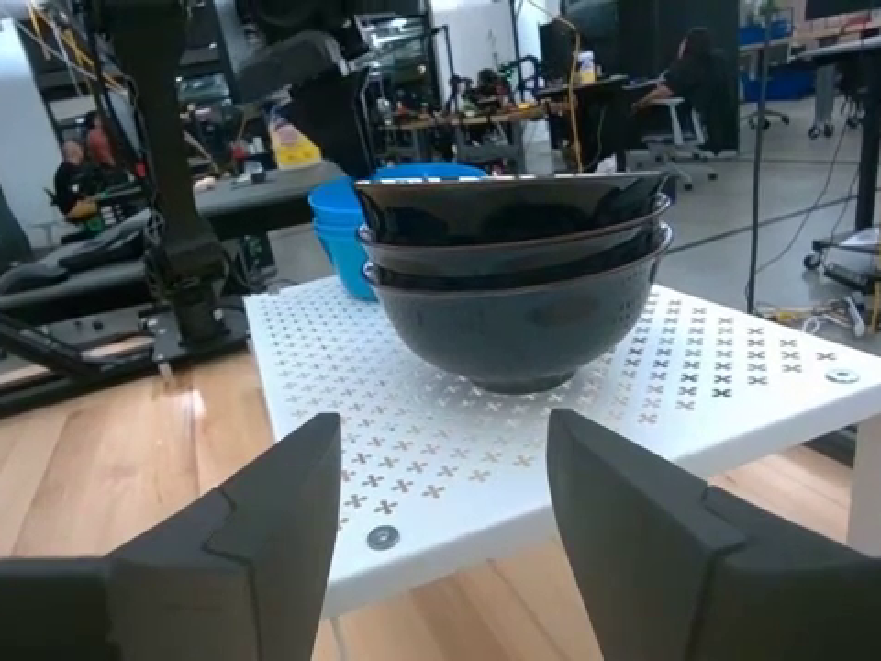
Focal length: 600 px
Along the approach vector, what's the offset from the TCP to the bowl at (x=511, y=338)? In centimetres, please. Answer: 9.0 cm more.
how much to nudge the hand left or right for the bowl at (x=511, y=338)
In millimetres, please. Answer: Probably 29 mm right.
